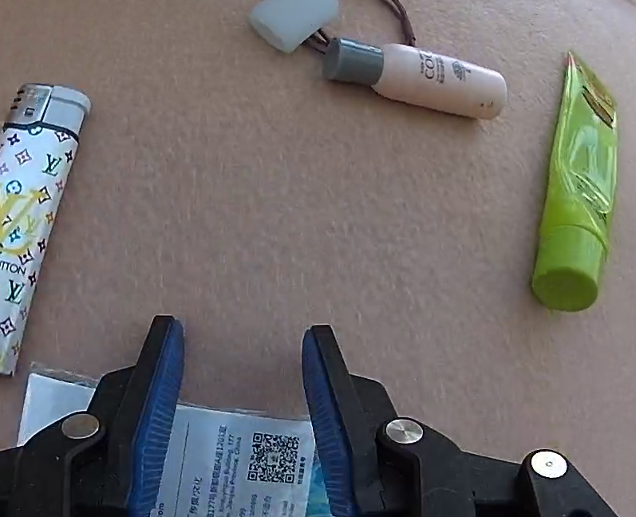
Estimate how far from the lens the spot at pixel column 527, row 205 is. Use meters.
about 0.188 meters

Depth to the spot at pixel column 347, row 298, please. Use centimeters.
about 14.7 centimeters

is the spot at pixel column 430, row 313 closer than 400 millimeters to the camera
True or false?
true

